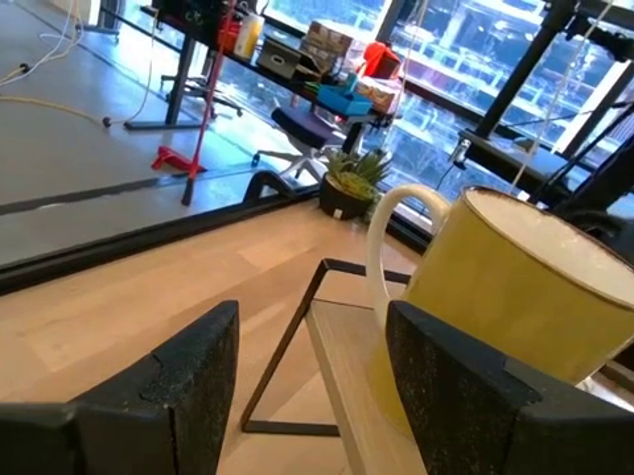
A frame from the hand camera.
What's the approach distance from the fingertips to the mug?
3.9 cm
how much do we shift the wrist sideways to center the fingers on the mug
7.7 cm to the right
